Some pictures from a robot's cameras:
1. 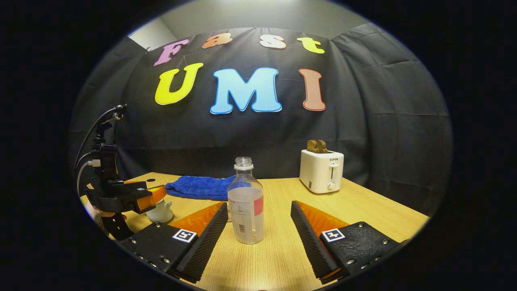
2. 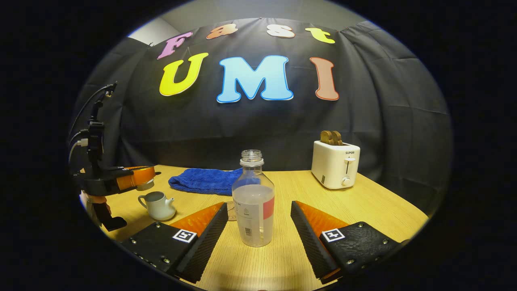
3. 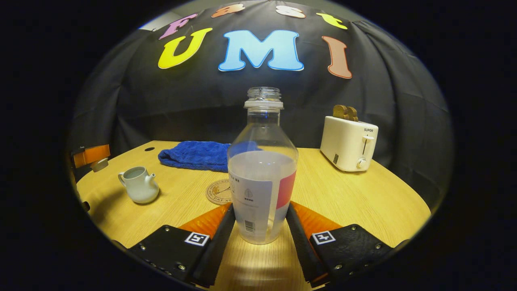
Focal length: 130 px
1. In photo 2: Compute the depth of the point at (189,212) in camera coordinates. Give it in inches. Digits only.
10.6
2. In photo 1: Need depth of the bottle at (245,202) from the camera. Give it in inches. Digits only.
6.9
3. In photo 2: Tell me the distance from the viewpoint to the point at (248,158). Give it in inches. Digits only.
6.2
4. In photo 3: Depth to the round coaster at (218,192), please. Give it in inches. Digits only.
9.4
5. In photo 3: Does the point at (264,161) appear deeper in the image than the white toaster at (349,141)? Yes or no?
No.
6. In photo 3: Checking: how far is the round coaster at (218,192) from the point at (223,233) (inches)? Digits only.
6.4
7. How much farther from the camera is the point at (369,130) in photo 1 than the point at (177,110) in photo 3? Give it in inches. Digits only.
3.5
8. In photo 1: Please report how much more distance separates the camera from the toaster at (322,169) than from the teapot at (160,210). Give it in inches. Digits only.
7.5
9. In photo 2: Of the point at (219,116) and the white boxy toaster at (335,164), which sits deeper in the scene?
point at (219,116)
